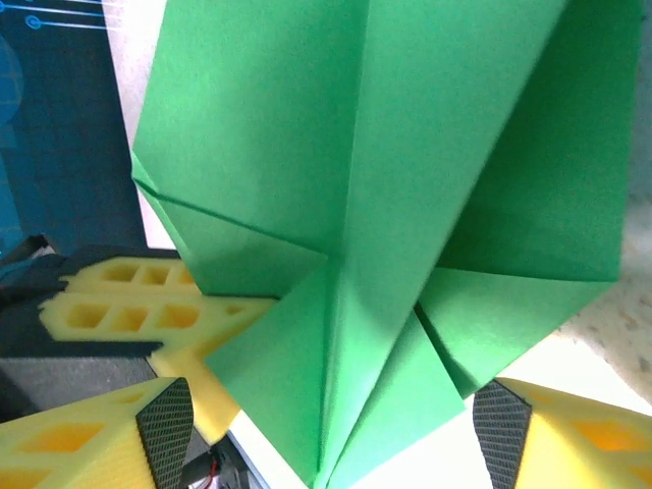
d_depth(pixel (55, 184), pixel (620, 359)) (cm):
53.3
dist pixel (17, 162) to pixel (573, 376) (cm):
74.3
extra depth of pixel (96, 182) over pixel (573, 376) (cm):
55.1
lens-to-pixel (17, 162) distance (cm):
59.5
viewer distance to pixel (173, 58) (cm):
8.4
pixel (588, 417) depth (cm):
7.0
